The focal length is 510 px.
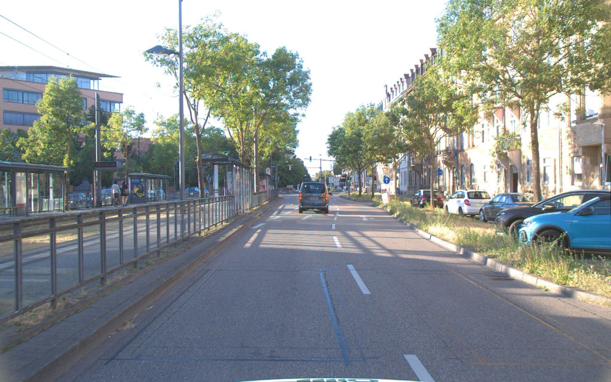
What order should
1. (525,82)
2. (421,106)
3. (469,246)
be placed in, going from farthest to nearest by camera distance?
1. (421,106)
2. (525,82)
3. (469,246)

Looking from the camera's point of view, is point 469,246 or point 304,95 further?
point 304,95

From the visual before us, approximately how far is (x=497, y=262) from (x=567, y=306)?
3617mm

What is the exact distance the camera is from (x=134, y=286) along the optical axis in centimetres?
699

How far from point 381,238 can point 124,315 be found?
11.1 m

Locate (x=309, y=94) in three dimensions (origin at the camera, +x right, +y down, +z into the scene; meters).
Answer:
(-0.09, -5.91, 34.02)

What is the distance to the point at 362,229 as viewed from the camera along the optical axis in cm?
1900

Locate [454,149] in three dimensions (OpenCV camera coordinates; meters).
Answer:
(15.80, -4.01, 56.44)

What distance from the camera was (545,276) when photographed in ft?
28.3

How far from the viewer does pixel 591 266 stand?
32.2 ft

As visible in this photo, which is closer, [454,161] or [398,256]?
[398,256]

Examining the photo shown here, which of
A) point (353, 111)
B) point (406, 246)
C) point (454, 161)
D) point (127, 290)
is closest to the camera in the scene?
point (127, 290)

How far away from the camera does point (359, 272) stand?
9364mm

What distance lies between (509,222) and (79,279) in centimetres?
1265

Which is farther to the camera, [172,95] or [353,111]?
[353,111]

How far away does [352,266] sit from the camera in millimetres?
10095

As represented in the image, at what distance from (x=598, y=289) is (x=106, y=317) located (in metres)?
6.72

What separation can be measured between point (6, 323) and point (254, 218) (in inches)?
754

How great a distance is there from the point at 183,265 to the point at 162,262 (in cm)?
47

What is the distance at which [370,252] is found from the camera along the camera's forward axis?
40.8 ft

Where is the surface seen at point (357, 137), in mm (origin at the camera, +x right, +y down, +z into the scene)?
(4890, -5013, 53966)

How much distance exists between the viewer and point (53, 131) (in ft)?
103

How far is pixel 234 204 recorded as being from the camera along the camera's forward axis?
2168cm
